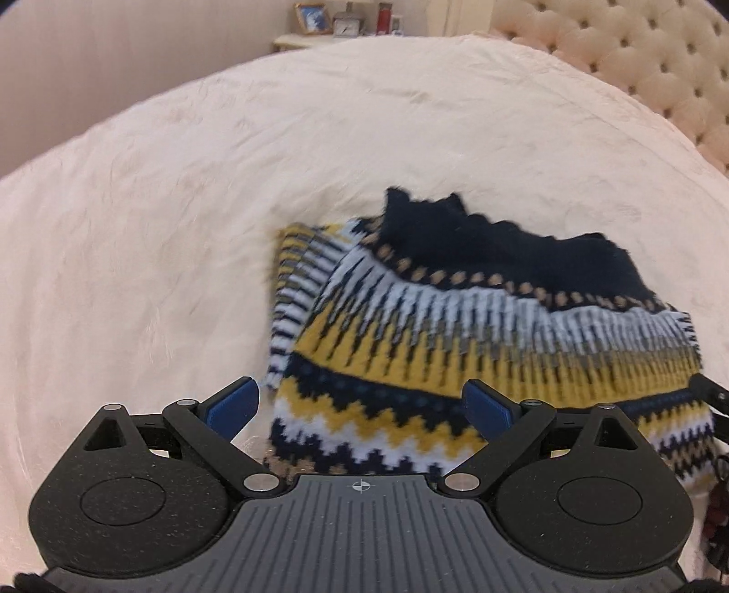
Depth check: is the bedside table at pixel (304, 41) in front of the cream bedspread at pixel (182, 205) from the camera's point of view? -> Nope.
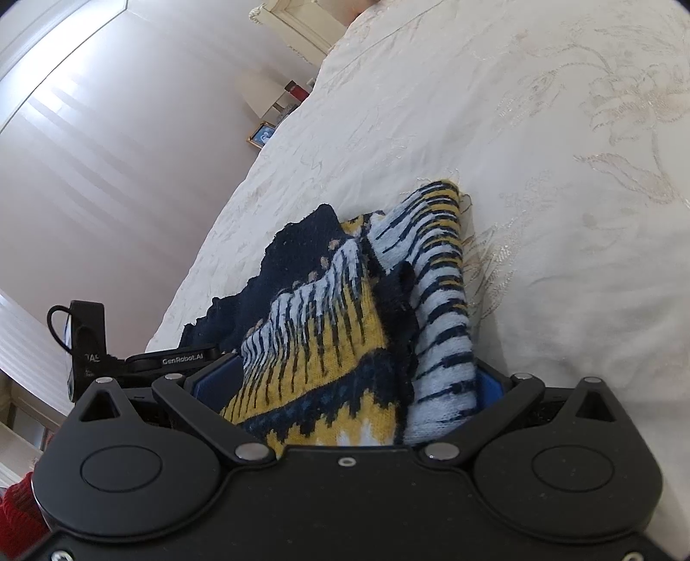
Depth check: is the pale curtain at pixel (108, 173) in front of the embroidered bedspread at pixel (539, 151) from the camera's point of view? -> Nope.
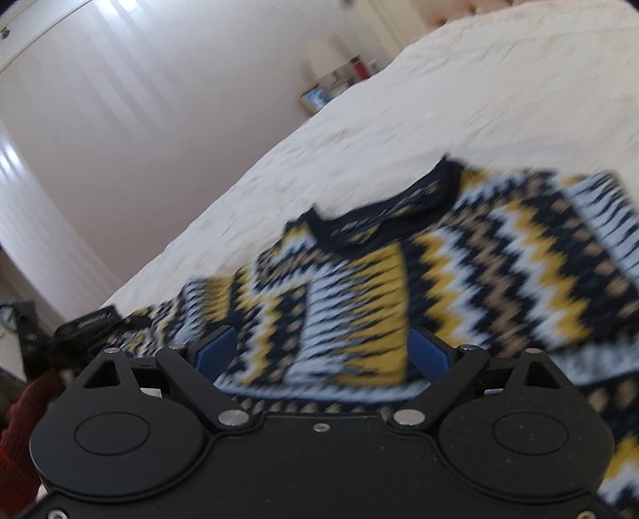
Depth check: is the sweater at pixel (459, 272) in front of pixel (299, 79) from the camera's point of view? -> Yep.
